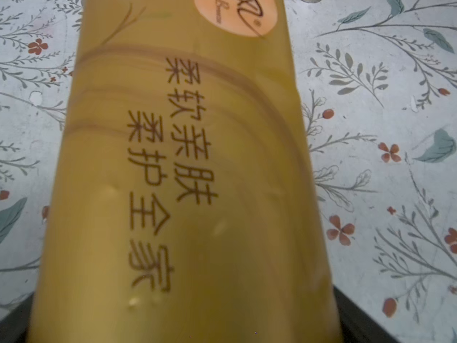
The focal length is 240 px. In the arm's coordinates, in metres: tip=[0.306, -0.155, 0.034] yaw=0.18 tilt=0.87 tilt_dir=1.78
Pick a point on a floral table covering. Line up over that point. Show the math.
Floral table covering: pixel (425, 44)
Spot straight below the gripper: (195, 273)
Offset right in the image ≈ 0.155 m
Offset up in the image ≈ 0.128 m
Image right, in the arm's axes = (cos(yaw), sin(yaw)) = (cos(0.18), sin(0.18)) = (0.984, 0.179)
Image up, in the arm's axes = (-sin(yaw), cos(yaw)) = (-0.179, 0.984)
Move = offset right × image right + offset up × image up = 0.155 × (0.984, 0.179) + 0.128 × (-0.179, 0.984) = (0.130, 0.154) m
Goal = tip + move = (0.306, -0.155) + (0.130, 0.154) = (0.436, -0.001) m
Distance to move = √(0.130² + 0.154²) = 0.202 m
Already lined up (within 0.02 m)? 0.202 ≥ 0.02, so no
